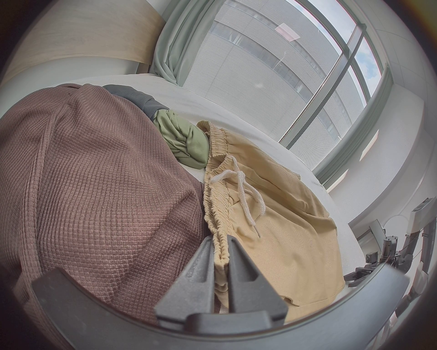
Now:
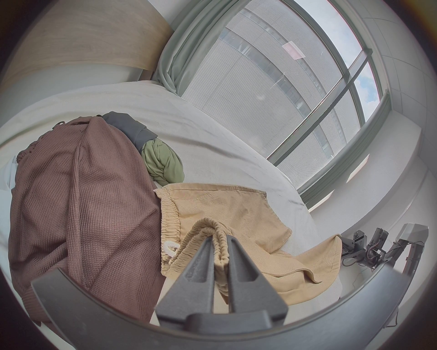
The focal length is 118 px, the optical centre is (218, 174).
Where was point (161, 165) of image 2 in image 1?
[182, 135]
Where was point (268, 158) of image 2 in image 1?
[279, 142]
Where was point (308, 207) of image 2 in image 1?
[325, 188]
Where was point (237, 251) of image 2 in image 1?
on the gripper
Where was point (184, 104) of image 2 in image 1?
[187, 92]
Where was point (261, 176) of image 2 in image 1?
[281, 158]
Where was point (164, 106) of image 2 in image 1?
[168, 91]
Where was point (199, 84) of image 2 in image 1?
[199, 72]
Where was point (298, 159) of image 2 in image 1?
[310, 140]
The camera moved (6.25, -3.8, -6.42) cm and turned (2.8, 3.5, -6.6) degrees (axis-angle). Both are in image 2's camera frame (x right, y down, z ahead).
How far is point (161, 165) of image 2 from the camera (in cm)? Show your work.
Same point in image 1: (182, 135)
Lens distortion: small
With the camera's turn undone = (182, 135) rotated by (-2.8, -3.5, 6.6) degrees = (179, 136)
Parallax in y = 136 − 165 = -29 px
Pixels from centre = 136 − 174 = -38 px
Depth = (focal length × move down − pixels from centre × move ahead) ÷ parallax = (118 × (-3.8) − (-38) × (-6.42)) ÷ (-29) = (-448.4 − 243.96) ÷ (-29) = -692.36 ÷ (-29) = 23.9 cm
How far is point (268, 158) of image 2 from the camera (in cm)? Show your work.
Same point in image 1: (279, 142)
Lens distortion: too large to triangulate
Depth by eye ≈ 149.2 cm
